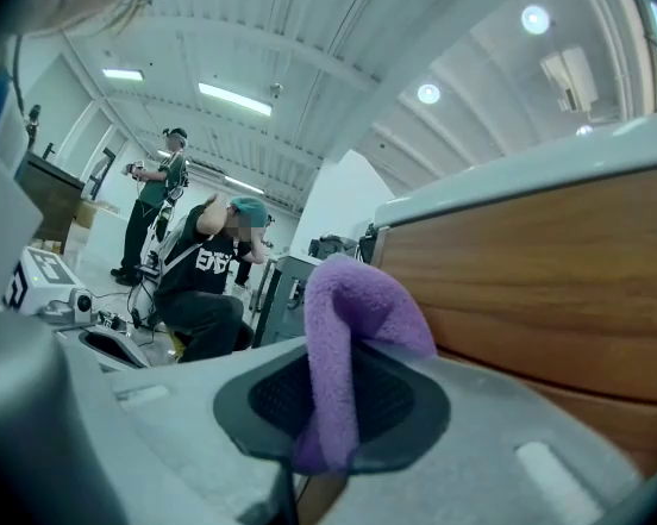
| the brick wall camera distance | Not in view. |
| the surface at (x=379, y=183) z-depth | 4.15 metres. |
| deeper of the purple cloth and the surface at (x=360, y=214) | The surface at (x=360, y=214). |
